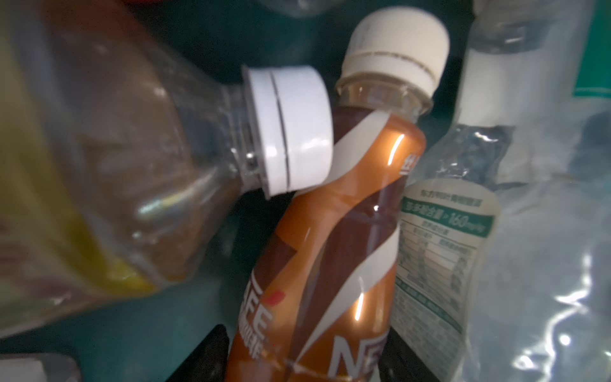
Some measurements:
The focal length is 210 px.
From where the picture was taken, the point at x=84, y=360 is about 4.4 in away.
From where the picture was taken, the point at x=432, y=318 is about 4.2 in away.
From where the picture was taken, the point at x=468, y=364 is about 3.6 in away.
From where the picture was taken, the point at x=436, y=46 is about 2.6 in away.
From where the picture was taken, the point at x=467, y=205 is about 3.6 in away.
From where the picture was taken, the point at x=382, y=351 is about 3.1 in away.
